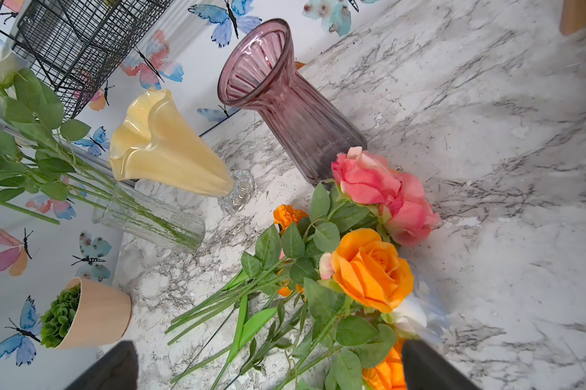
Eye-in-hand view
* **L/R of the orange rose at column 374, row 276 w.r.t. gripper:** Right.
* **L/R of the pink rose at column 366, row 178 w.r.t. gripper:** Right.
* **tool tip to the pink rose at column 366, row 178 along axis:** 212 mm.
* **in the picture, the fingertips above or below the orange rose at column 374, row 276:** Below.
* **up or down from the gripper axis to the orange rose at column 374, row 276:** Down.
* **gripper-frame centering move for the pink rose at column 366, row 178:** 107 mm to the right / 23 mm down.
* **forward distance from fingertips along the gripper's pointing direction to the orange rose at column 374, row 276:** 125 mm.
